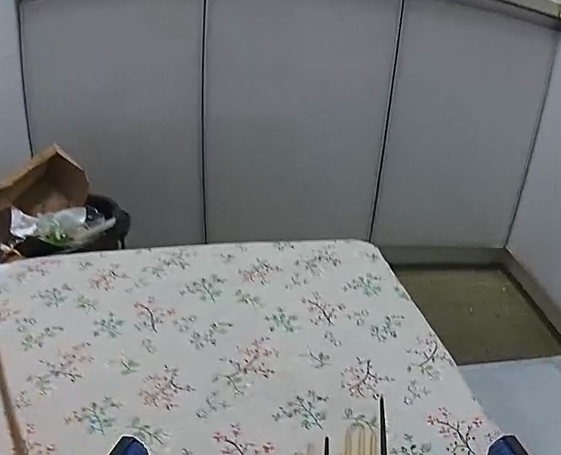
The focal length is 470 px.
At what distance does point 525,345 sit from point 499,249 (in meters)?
0.331

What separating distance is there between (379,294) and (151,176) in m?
0.644

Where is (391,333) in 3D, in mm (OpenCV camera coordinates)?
(127, 120, 517)

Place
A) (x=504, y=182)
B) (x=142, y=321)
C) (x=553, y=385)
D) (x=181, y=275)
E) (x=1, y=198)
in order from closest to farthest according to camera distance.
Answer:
1. (x=142, y=321)
2. (x=181, y=275)
3. (x=1, y=198)
4. (x=553, y=385)
5. (x=504, y=182)

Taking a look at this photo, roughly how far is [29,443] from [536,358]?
1.012 m

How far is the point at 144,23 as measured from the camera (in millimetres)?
876

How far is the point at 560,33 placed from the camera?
93.1 centimetres

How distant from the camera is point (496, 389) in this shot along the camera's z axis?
85.0 cm

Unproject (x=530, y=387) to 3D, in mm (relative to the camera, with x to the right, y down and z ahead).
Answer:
(531, 323, 852)

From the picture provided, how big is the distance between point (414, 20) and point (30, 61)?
32.17 inches

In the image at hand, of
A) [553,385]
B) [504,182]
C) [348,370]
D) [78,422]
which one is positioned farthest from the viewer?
[504,182]

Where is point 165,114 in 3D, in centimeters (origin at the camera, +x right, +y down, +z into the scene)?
(-24.5, -24.8, 97.2)

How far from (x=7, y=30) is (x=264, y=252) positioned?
0.723 metres

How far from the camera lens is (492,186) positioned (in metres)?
1.128

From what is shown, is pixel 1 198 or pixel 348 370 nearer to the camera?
pixel 348 370

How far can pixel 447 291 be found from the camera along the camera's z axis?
45.48 inches

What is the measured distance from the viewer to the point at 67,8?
83.6 cm

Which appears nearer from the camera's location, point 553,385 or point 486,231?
point 553,385

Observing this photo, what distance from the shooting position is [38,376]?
1.414 feet

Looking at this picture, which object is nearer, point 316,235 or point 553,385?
point 553,385

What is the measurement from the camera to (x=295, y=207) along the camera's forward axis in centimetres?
110.4

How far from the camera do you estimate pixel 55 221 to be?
720mm

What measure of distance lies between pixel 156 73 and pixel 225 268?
20.83 inches
